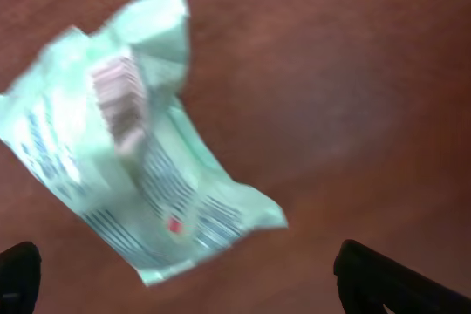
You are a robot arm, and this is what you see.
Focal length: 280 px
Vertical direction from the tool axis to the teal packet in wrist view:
Up.
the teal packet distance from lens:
8.4 centimetres.
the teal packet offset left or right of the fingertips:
3.2 centimetres to the left.
